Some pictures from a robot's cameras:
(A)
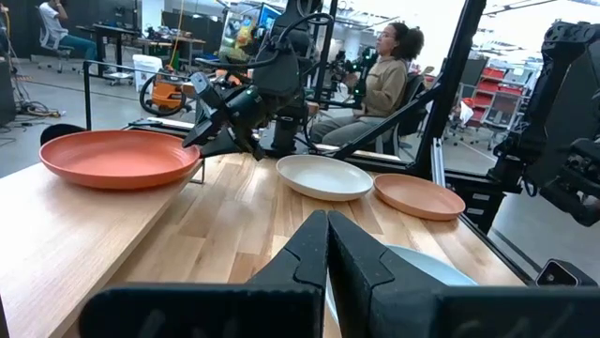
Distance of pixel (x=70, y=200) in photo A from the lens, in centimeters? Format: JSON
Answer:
{"estimate_cm": 35.5}
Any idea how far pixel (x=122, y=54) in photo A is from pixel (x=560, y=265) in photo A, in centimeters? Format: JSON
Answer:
{"estimate_cm": 625.8}
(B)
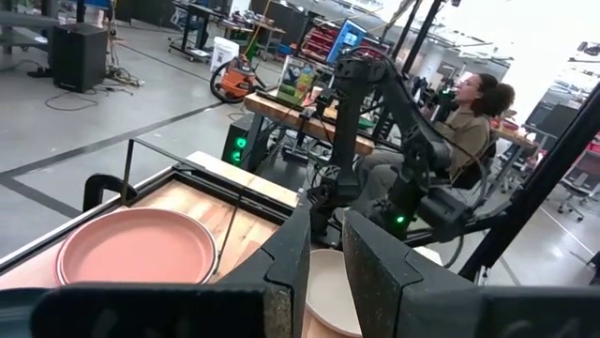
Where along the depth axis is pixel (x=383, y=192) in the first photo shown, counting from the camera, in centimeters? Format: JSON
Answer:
{"estimate_cm": 63.6}
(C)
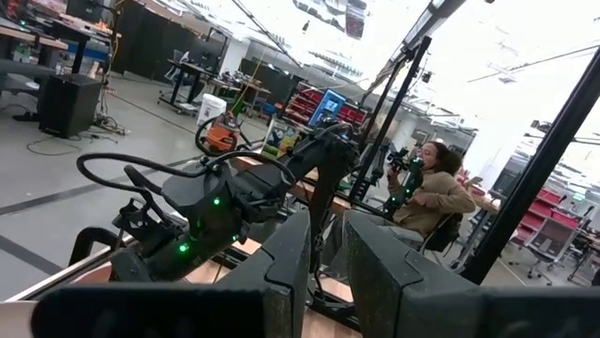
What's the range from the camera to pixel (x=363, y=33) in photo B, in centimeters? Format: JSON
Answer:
{"estimate_cm": 291.2}
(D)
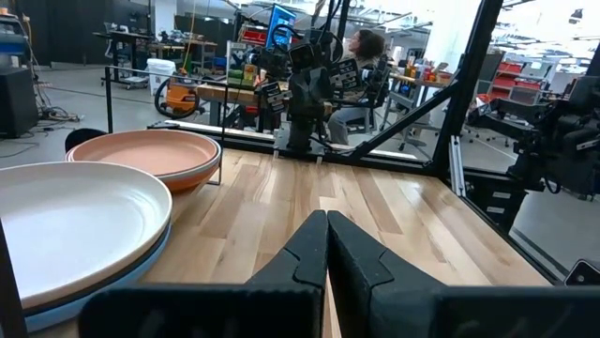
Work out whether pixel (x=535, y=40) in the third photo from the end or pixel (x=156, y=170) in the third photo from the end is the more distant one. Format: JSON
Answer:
{"estimate": "pixel (x=535, y=40) in the third photo from the end"}
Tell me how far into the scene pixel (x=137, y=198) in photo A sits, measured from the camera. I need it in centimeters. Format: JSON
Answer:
{"estimate_cm": 38.7}
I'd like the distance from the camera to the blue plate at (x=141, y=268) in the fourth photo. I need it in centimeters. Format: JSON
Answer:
{"estimate_cm": 24.0}
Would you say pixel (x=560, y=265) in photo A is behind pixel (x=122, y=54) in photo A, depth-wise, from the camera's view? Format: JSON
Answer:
{"estimate": false}
